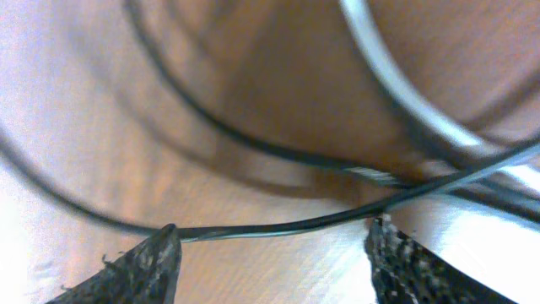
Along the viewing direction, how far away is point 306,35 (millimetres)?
99mm.
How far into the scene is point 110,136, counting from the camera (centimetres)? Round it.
15cm.
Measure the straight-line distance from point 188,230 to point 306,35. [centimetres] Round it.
11cm.
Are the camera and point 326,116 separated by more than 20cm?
No.
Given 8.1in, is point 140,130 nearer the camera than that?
Yes.
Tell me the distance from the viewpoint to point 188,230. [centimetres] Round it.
14cm.
